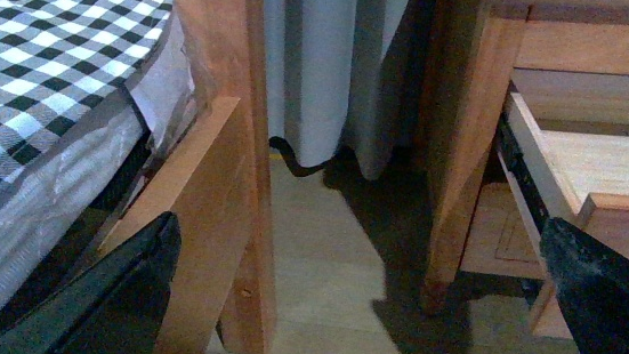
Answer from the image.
Is the black-and-white checked cover at pixel (32, 50) leftward or rightward of the gripper?

left

how much further forward from fingertips to the black-and-white checked cover at pixel (32, 50)

16.1 cm

